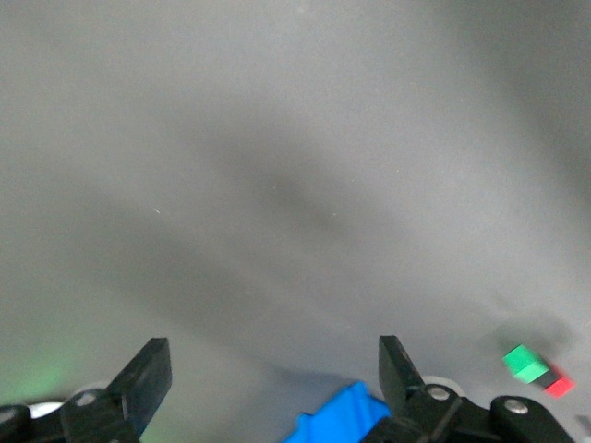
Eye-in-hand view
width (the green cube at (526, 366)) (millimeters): 49
